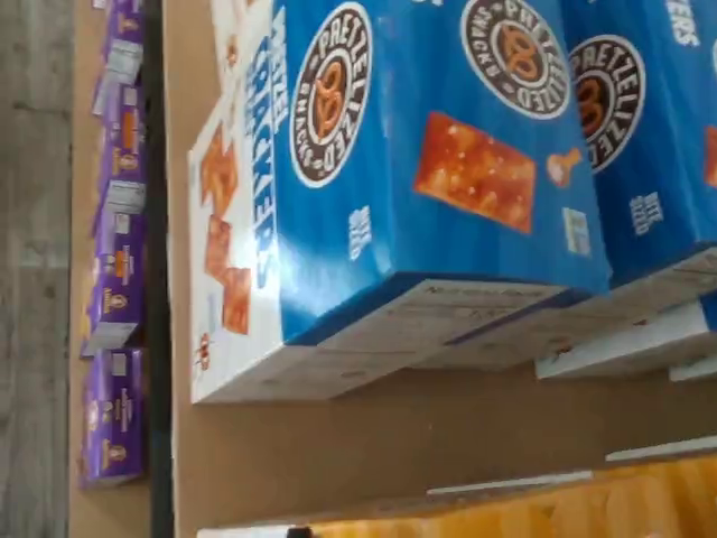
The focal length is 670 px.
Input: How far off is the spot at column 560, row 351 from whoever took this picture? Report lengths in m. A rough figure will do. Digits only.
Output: 0.41
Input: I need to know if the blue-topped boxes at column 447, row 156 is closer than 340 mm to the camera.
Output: yes
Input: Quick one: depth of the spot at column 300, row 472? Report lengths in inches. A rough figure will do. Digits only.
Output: 14
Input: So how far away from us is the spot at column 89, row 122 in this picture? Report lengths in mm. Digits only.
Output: 1059
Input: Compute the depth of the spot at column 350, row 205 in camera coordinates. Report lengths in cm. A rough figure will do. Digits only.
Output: 19
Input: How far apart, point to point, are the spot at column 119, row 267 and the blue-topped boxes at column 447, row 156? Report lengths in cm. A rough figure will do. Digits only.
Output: 70
